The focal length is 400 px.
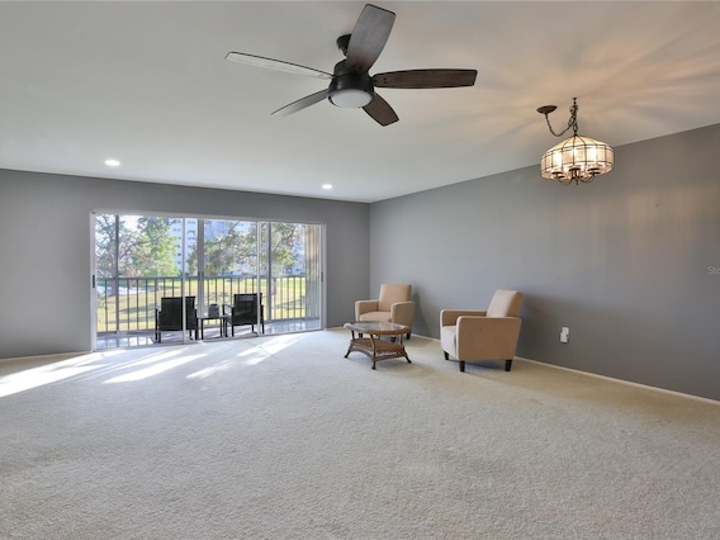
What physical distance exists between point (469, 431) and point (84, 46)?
133 inches

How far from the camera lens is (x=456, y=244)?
19.7 feet

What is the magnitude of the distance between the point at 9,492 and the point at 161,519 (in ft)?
3.03

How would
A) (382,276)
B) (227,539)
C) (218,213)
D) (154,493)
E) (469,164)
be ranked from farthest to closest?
(382,276), (218,213), (469,164), (154,493), (227,539)

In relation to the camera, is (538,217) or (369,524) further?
(538,217)

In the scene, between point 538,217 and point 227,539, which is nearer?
point 227,539

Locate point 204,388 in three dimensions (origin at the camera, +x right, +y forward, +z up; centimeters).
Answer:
(-150, 380, -114)

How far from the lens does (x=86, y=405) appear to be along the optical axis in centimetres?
332

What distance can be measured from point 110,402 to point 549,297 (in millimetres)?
4690

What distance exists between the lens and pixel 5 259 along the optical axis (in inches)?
191

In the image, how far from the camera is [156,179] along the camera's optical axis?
18.1 ft

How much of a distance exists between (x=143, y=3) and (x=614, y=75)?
8.90ft

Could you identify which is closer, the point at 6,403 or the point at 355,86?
the point at 355,86

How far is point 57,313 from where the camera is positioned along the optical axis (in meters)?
5.14

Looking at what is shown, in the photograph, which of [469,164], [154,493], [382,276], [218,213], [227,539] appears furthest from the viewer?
[382,276]

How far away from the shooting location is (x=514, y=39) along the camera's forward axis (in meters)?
2.19

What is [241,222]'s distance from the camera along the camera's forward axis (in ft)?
21.5

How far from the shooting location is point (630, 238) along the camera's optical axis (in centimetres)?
409

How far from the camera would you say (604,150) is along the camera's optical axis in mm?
2988

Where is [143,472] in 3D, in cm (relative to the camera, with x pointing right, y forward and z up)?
(-123, 225, -115)

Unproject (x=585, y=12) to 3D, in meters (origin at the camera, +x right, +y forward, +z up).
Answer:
(1.08, 1.96, 1.24)

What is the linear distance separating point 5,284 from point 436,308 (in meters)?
5.84

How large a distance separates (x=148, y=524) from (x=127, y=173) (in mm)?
4601
